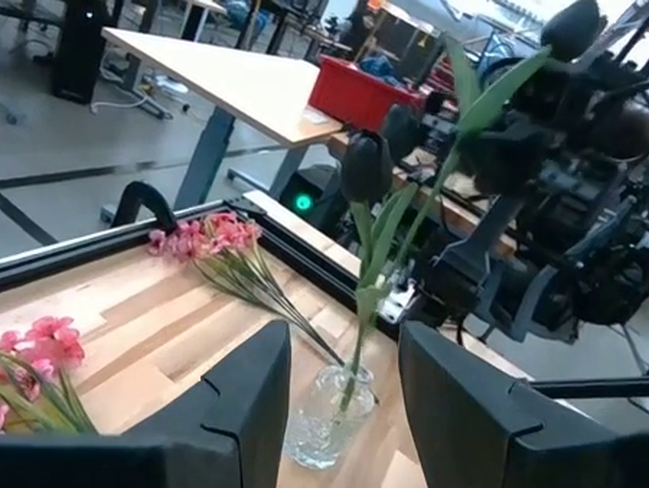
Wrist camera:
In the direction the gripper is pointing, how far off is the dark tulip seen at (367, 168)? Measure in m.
About 0.212m along the axis.
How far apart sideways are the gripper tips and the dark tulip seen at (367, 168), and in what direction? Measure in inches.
Something like 1.1in to the right.
